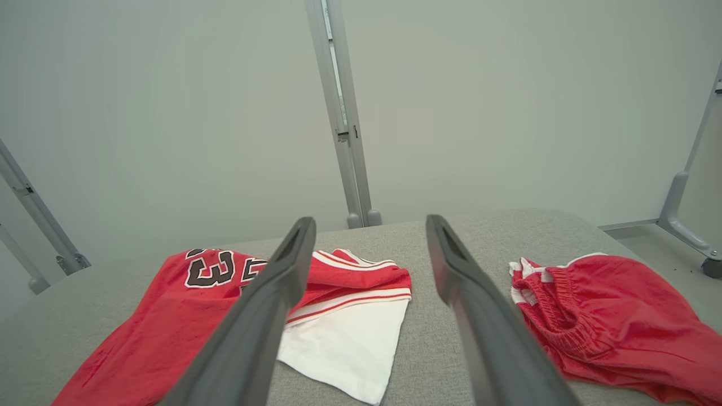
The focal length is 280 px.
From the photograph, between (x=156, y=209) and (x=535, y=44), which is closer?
(x=535, y=44)

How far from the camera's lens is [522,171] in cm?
72.1

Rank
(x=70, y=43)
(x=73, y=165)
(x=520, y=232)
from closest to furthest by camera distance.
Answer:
(x=520, y=232), (x=70, y=43), (x=73, y=165)

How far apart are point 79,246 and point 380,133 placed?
100.8 centimetres

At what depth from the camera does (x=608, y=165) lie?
71.3cm

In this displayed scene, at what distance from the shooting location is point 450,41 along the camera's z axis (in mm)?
592

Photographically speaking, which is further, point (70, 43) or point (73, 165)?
point (73, 165)

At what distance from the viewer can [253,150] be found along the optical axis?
27.09 inches

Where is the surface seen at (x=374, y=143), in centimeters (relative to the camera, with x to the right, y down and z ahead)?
(3.8, -15.2, 69.8)

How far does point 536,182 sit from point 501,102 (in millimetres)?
245

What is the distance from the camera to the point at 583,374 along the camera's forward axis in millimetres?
231

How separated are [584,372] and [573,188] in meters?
0.672

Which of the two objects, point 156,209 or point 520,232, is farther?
point 156,209

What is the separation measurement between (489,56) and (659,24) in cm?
38.1

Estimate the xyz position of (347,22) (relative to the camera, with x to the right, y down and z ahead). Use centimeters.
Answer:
(-2.7, -38.0, 57.1)

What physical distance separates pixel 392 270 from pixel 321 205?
0.432m

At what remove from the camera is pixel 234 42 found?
566 millimetres

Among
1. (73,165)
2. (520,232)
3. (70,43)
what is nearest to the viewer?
(520,232)

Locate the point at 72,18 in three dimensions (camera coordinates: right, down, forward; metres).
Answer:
(-0.605, -0.392, 0.537)

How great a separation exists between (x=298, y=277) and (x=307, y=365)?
249mm

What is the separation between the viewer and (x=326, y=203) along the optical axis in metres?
0.764

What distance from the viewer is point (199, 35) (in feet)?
1.832

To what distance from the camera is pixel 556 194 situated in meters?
0.750
